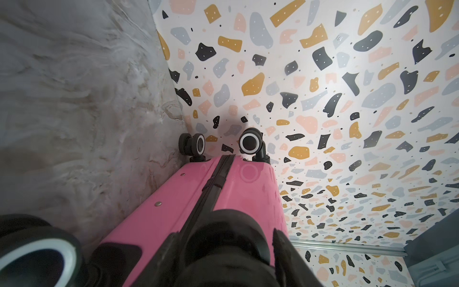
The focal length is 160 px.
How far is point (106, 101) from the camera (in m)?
0.202
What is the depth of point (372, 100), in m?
0.363
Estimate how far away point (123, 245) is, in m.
0.160
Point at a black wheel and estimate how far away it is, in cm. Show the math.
Location: (251, 140)
Edge pixels: (238, 141), (262, 141)
Span in the image = 262 - 238 = 24 px
Actual span ≈ 4.8 cm
Distance = focal length * actual span / span in the image = 160 * 4.8 / 24 = 32.0 cm
